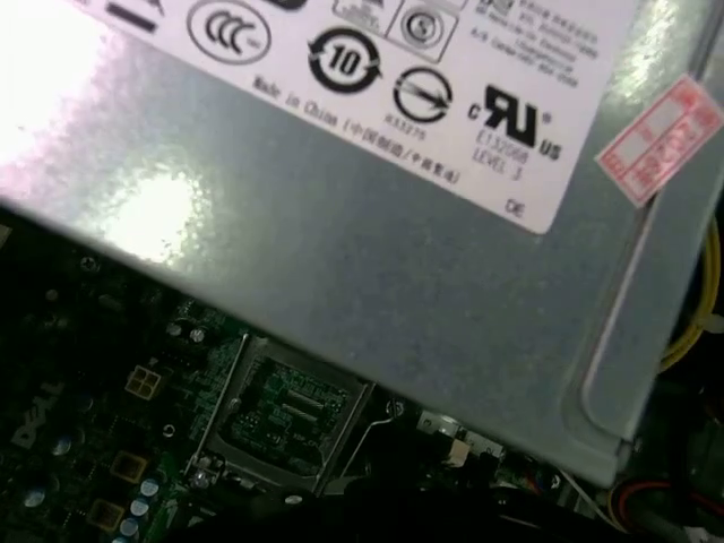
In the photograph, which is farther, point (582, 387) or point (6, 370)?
point (6, 370)

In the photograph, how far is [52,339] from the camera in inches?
6.65

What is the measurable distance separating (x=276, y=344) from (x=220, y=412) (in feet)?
0.11

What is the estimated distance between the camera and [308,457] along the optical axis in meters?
0.18

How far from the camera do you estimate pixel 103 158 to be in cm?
4.0

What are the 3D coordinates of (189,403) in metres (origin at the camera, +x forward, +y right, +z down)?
(0.173, -0.067, 0.049)

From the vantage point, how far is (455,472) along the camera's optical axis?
6.81 inches

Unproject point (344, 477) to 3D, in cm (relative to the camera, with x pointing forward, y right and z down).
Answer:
(17.7, -0.7, 8.0)

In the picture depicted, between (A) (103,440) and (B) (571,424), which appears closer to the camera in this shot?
(B) (571,424)

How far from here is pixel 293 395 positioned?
0.582 feet

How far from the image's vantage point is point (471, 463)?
0.17m

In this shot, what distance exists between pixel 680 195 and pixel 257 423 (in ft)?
0.54

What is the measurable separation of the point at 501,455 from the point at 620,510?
0.04 meters

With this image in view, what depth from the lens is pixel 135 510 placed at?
15.8 centimetres

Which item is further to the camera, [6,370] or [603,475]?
[6,370]

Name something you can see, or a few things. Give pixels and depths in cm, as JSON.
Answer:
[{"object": "grey metal power supply", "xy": [341, 250], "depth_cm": 4.1}, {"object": "socket", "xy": [277, 413], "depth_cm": 17.6}]

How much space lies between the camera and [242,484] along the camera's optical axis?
170mm
